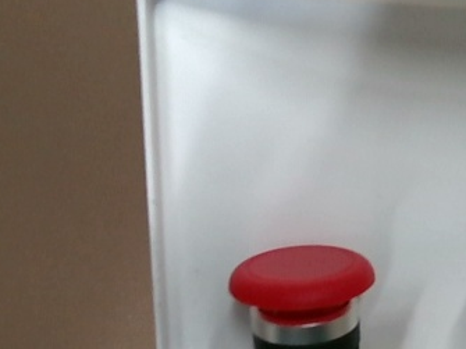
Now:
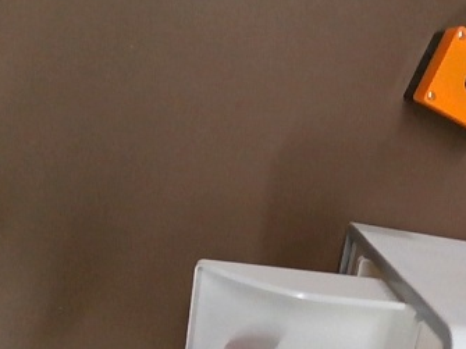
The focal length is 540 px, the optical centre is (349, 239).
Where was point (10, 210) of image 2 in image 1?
out of view
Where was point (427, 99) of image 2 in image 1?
out of view
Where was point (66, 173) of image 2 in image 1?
out of view
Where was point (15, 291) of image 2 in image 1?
out of view
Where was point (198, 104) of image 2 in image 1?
out of view
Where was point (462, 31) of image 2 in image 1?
out of view
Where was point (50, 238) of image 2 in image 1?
out of view
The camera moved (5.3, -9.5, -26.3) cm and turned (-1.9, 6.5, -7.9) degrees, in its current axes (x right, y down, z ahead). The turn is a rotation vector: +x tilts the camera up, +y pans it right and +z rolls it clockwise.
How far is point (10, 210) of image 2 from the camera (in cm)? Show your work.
In image 1: out of view, so can't triangulate
Depth by eye ≈ 50.2 cm
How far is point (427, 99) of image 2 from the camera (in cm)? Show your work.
In image 1: out of view, so can't triangulate
Depth by eye ≈ 48.5 cm
